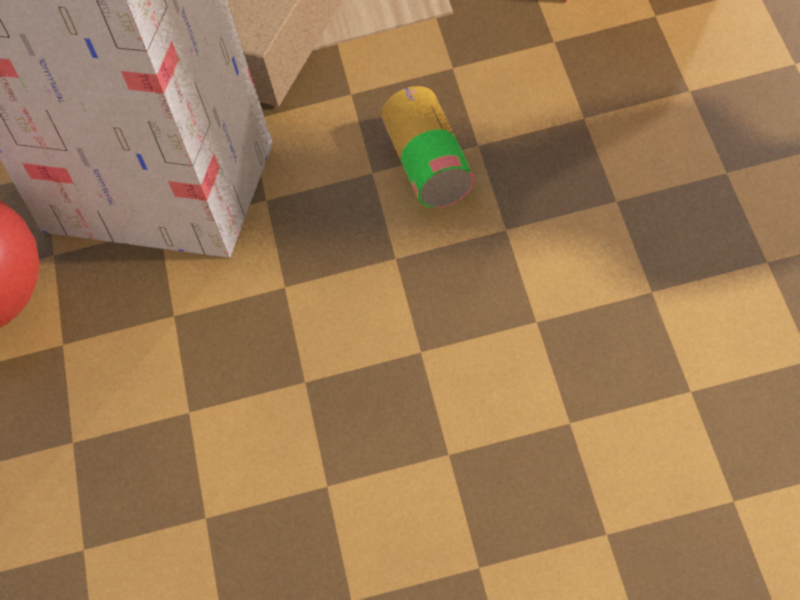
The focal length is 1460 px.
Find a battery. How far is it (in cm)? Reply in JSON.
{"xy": [427, 147], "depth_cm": 62.2}
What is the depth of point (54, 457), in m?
0.593
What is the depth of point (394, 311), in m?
0.610
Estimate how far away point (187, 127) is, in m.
0.572
